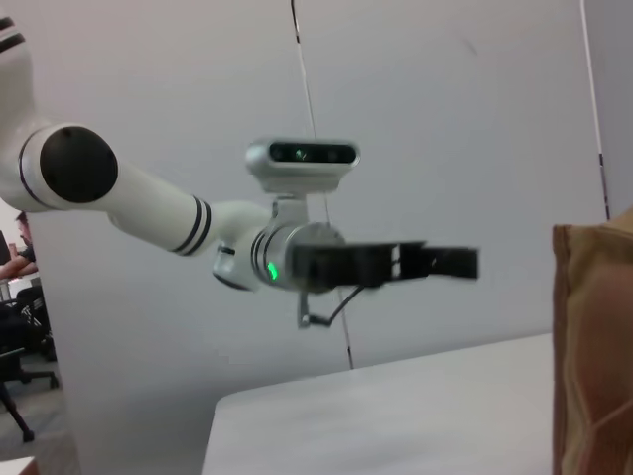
[INFO] depth to the point at (497, 415): 62.5 centimeters
[INFO] the point at (75, 236) or the point at (416, 397) nearer camera: the point at (416, 397)
[INFO] the point at (26, 314) observed depth: 360.7 centimeters
[INFO] sensor-to-point at (12, 450) distance: 244.3 centimeters
[INFO] the point at (237, 406) camera depth: 77.7 centimeters
[INFO] point-to-point distance the point at (12, 450)–the point at (75, 236): 203.9 centimeters
